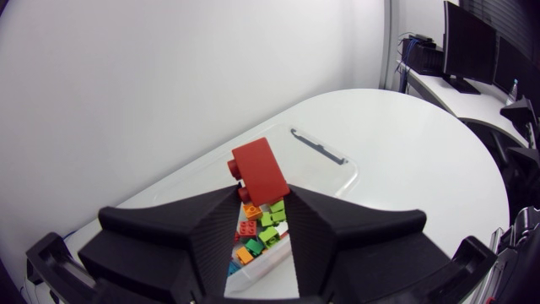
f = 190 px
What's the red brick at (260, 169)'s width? I'd put it at 1.9 cm.
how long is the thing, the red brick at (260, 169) Around 3.2 cm, longest side.
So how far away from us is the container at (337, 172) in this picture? Depth: 29.0 cm.
